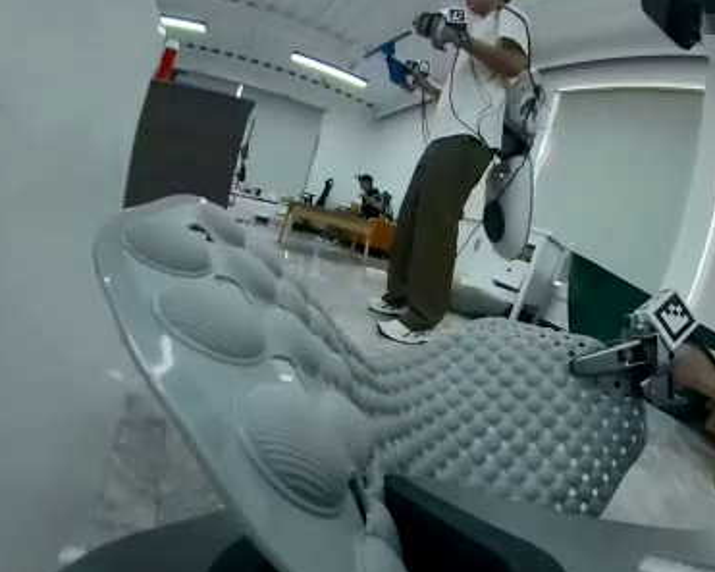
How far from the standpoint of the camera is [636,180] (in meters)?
1.960

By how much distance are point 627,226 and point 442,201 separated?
2.335 meters

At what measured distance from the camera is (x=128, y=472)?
28.9 centimetres

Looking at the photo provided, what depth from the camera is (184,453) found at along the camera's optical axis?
1.164 ft

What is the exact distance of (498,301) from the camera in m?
1.837

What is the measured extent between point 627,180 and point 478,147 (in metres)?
2.333

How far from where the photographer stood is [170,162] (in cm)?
103.3

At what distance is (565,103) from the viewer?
2584mm

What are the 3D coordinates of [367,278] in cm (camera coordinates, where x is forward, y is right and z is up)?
(223.2, 7.2, 6.1)

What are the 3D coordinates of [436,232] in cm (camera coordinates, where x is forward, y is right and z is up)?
(103.0, 27.9, 19.8)

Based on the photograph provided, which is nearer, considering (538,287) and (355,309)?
(355,309)

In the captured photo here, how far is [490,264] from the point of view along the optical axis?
2.468 meters

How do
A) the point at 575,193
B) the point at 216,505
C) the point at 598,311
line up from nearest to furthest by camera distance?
the point at 216,505, the point at 598,311, the point at 575,193

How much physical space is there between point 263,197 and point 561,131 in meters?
5.150

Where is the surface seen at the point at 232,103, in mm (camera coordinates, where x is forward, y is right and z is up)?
(1058, -495, 733)

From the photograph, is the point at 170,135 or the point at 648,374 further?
the point at 170,135

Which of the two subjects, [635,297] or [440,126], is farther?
[635,297]

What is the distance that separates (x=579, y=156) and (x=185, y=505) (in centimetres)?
366.2

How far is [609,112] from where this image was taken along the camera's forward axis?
2167 millimetres

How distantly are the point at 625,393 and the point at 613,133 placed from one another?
10.560 ft

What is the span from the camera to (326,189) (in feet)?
18.571

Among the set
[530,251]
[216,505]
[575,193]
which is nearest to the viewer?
[216,505]

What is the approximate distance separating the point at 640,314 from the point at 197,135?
141.7 centimetres
